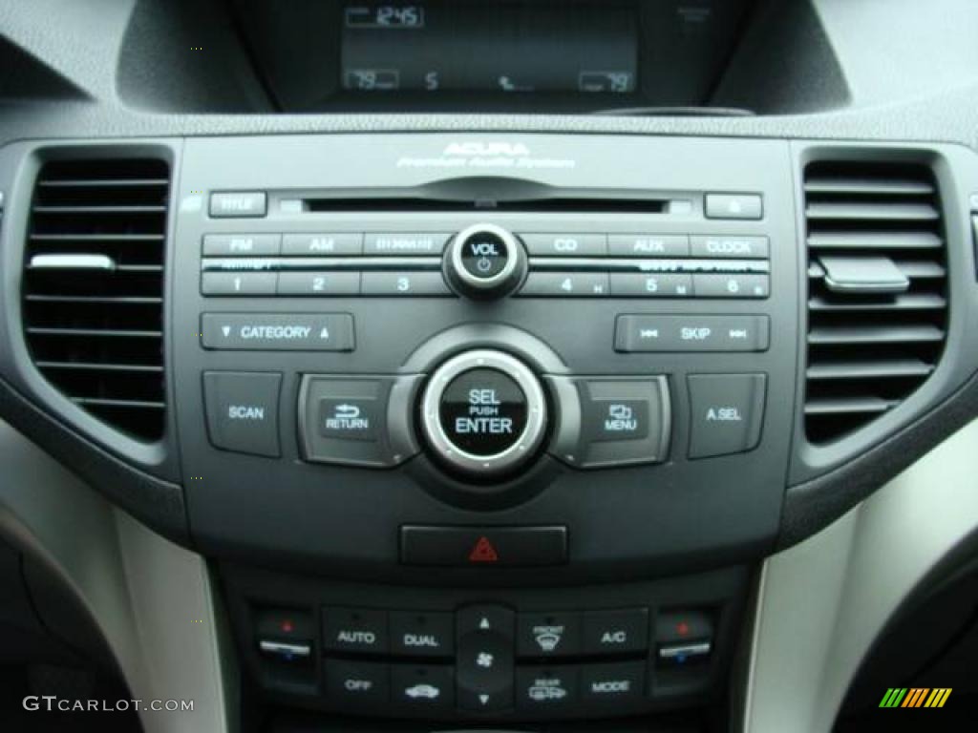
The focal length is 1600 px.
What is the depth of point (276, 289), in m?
0.640
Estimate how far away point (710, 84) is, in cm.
88.7
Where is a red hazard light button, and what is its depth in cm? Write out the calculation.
Pixel: (483, 546)
Edges: (401, 546), (565, 546)
Size in pixels = 565 − 401 = 164 px
Real size ≈ 6.5 cm
Distance from the camera = focal length × real size ÷ size in pixels = 1600 × 6.5 ÷ 164 = 63.4 cm
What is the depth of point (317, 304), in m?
0.637
